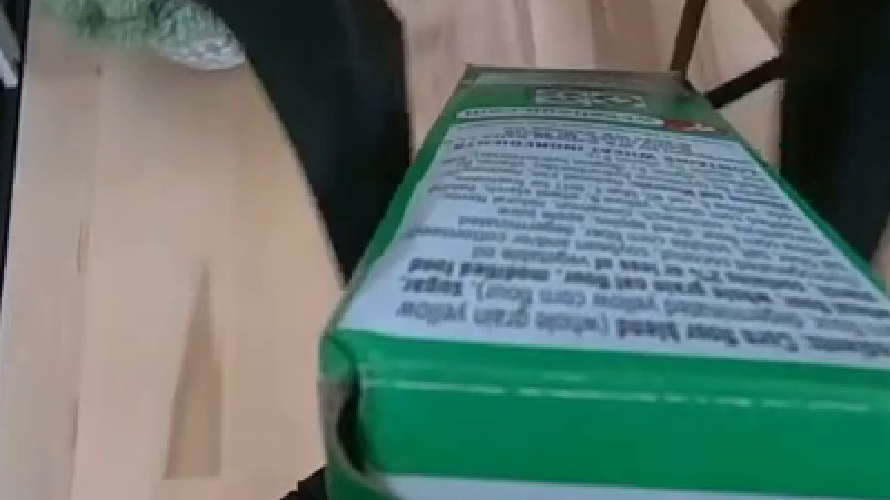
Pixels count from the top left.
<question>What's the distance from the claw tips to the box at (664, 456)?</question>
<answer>6.7 centimeters, roughly.</answer>
